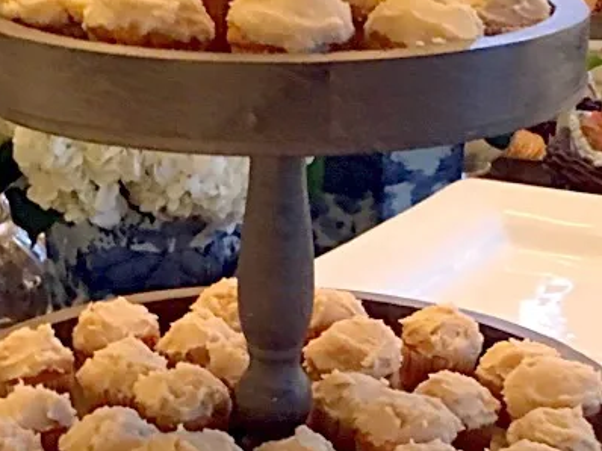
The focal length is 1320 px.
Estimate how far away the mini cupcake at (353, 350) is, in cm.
77.6
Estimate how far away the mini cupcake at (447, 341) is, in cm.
80.0
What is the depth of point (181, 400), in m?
0.699
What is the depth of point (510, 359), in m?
0.776
